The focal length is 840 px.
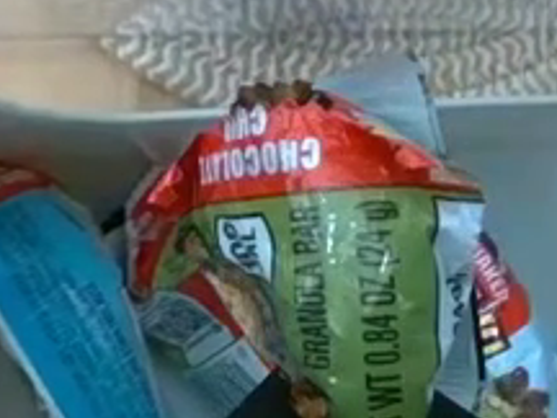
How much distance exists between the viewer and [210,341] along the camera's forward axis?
0.538 feet

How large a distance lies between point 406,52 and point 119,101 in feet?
0.21

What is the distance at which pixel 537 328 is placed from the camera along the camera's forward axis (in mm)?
181

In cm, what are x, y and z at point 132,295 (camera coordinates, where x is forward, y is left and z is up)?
(15.6, 2.7, -1.6)

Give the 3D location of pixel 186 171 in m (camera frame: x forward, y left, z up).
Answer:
(0.090, 0.010, 0.004)

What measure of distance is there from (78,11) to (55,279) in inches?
2.58

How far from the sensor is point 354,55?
0.618 ft

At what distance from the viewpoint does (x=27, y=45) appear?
7.12 inches

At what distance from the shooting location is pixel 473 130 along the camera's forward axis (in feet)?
0.58

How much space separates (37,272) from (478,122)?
9.1 cm

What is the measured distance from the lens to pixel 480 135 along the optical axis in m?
0.18

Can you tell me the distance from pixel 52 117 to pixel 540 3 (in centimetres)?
12.4

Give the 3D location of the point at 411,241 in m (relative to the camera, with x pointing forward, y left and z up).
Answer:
(0.083, -0.013, -0.003)

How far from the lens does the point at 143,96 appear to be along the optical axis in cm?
18.5

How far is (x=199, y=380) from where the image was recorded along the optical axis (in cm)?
16.5

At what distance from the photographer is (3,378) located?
0.564 feet

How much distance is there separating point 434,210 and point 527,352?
102 millimetres
